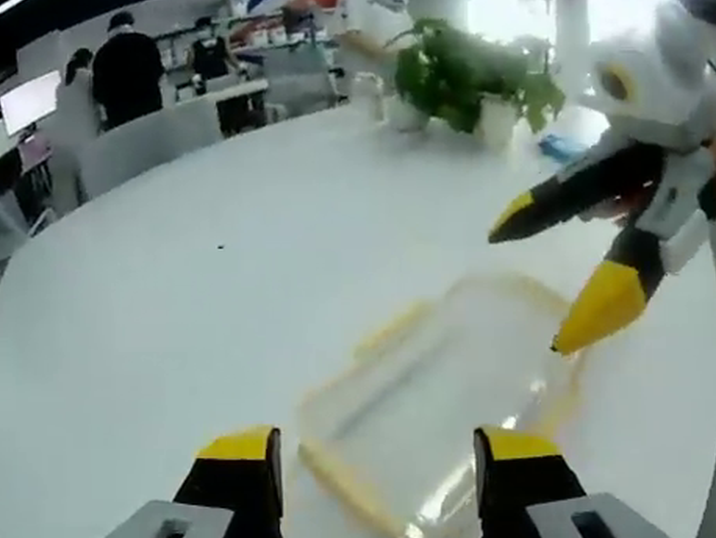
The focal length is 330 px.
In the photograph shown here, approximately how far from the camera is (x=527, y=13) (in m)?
2.53

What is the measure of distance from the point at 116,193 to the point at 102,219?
17.6cm

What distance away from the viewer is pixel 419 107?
0.67 m

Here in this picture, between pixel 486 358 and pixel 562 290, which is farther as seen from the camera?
pixel 562 290

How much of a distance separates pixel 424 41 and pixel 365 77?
272mm

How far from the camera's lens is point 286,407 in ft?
0.75

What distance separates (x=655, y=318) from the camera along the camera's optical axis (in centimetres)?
25.0

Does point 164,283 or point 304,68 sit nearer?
point 164,283

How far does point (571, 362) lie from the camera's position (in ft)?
0.76

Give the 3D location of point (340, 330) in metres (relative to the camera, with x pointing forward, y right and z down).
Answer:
(0.287, -0.016, 0.054)

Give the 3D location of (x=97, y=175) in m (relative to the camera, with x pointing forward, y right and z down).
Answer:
(0.694, -0.738, -0.263)

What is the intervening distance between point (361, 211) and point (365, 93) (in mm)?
555

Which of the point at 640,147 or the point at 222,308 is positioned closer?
the point at 640,147

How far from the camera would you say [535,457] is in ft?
0.23

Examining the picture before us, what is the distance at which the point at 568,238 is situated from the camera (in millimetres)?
375

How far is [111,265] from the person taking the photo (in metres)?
0.41

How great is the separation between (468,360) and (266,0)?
5.68 metres

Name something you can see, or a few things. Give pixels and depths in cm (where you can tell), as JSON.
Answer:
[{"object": "potted plant", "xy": [468, 74], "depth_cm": 52.9}, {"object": "clear plastic container", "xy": [436, 407]}, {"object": "big white table", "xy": [179, 305], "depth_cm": 32.6}]
